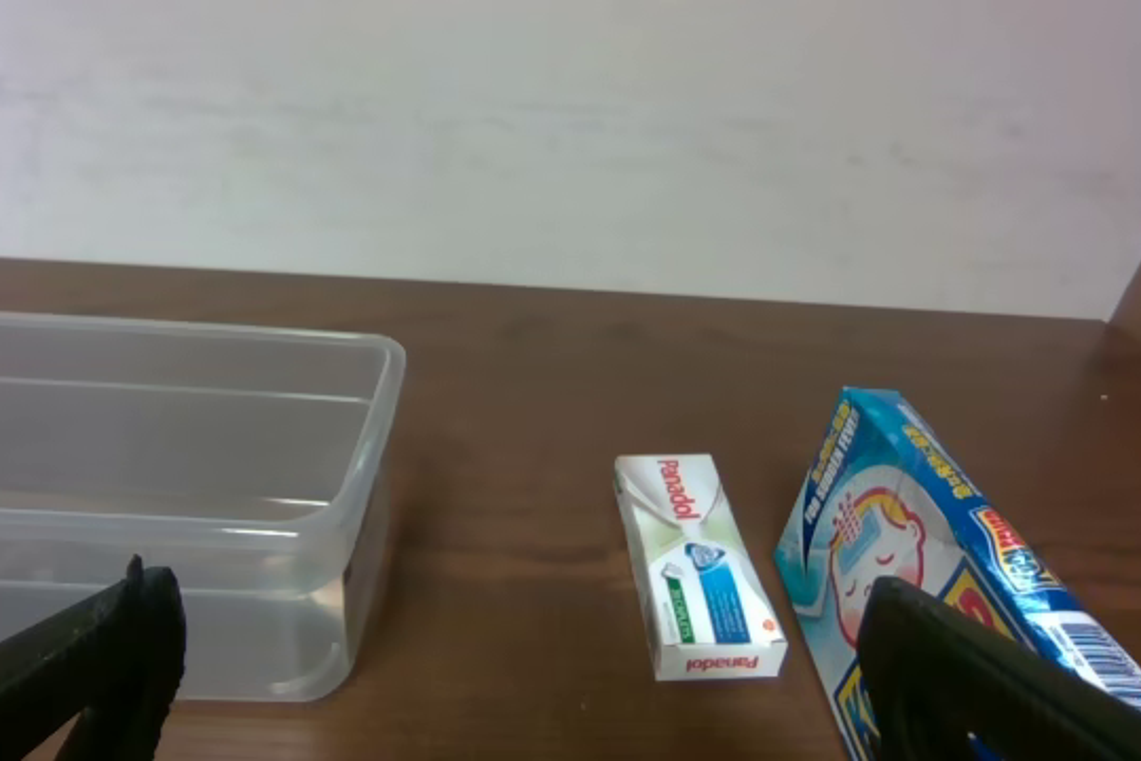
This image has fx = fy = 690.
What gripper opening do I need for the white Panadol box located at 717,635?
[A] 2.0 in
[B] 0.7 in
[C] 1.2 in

[A]

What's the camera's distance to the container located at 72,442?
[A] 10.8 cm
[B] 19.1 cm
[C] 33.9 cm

[C]

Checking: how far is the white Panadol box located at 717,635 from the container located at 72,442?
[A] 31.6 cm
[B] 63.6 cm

[A]

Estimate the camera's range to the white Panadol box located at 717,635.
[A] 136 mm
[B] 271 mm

[B]

